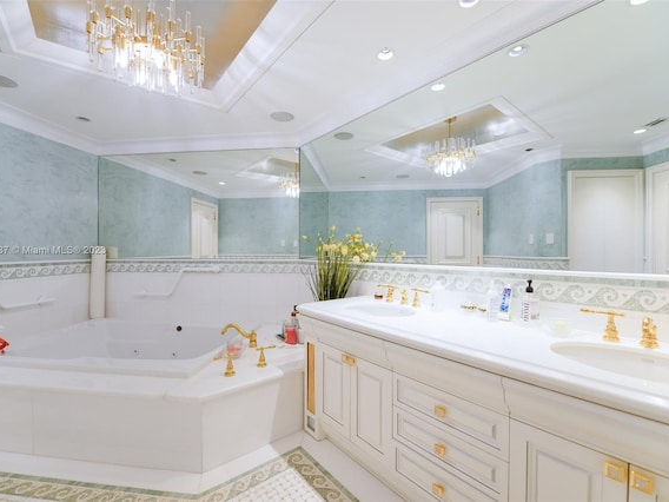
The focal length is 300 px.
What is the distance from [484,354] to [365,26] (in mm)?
1524

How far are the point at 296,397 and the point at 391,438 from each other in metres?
0.79

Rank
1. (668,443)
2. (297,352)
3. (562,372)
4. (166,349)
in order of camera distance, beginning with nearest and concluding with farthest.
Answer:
(668,443)
(562,372)
(297,352)
(166,349)

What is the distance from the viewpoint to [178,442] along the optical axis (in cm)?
156

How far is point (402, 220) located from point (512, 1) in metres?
1.17

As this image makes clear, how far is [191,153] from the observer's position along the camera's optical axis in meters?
2.90

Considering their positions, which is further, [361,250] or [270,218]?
[270,218]

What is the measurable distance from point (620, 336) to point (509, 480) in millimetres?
701

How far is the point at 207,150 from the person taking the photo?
2.87 m

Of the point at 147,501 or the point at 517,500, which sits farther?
the point at 147,501

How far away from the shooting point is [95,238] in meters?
3.03

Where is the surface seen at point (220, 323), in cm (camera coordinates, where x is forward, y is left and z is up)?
(296, 113, -72)

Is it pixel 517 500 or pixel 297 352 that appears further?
pixel 297 352

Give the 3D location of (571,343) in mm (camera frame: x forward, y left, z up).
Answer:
(1097, -860, -335)

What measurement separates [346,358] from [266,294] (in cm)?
159

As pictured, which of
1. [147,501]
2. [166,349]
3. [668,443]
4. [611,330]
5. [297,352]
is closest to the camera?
[668,443]

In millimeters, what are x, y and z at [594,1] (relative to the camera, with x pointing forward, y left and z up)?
(1173, -1005, 965)

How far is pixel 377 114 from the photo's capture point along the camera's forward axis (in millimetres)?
2016

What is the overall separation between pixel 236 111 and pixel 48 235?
6.47 ft

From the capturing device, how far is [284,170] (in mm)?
2889

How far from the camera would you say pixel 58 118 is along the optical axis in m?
2.43

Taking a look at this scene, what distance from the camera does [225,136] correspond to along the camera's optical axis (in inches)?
110

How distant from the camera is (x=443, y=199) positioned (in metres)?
1.78
